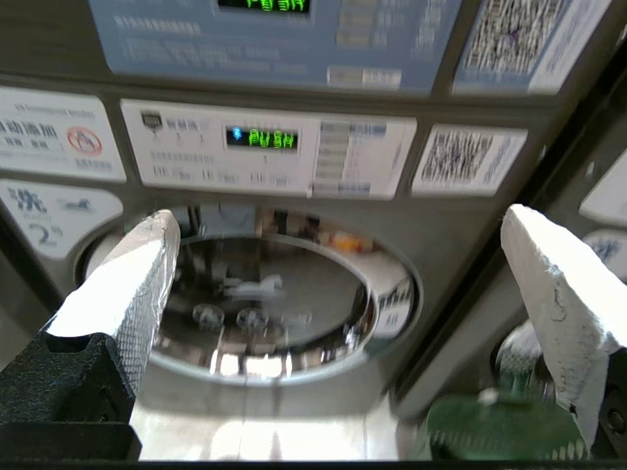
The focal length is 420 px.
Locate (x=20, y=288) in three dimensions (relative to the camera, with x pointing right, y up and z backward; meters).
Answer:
(-0.502, -0.092, -0.715)

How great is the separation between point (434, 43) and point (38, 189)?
44.8cm

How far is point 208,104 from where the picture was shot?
1.268 feet

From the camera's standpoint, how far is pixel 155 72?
0.362 meters

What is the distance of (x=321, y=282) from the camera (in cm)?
65.3

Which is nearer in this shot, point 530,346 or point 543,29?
point 543,29

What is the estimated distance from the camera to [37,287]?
73.8cm

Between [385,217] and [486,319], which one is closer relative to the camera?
[385,217]

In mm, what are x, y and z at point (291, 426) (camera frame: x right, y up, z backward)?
(-60, -517, -1143)

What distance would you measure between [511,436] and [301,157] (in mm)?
890

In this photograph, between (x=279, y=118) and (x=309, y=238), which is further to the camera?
(x=309, y=238)

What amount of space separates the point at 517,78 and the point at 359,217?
0.725 feet

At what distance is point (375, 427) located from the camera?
45.69 inches

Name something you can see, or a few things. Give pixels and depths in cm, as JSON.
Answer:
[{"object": "green laundry basket", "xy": [501, 430], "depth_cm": 95.9}]

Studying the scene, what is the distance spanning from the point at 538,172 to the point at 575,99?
13.8 centimetres

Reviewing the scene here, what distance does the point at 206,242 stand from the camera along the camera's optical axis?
0.572 m

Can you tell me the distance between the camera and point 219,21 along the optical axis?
328mm

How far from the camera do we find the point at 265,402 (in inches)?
40.79
